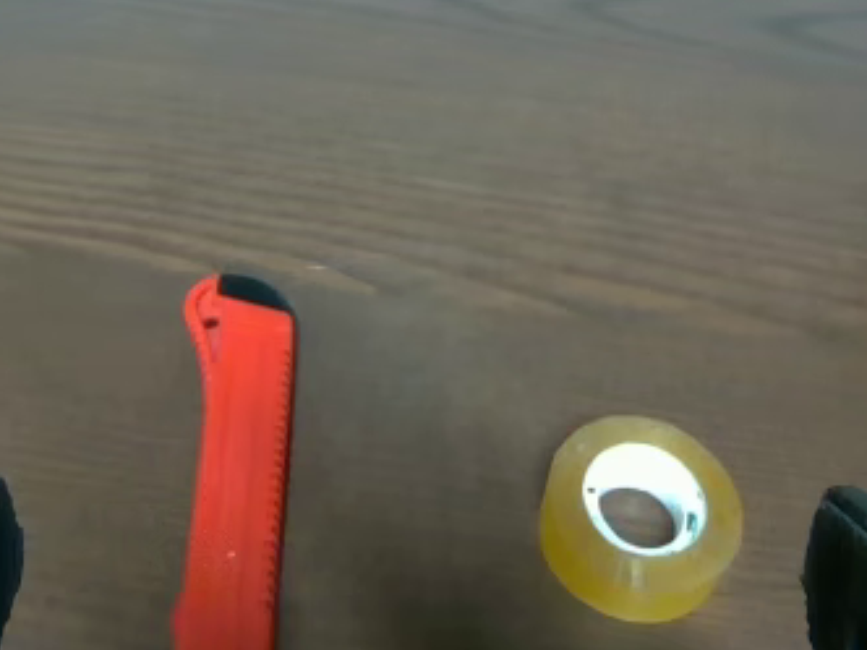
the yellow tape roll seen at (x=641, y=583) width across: 0.053 metres
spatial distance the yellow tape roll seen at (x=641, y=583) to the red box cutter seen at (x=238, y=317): 0.147 metres
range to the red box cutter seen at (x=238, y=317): 0.282 metres
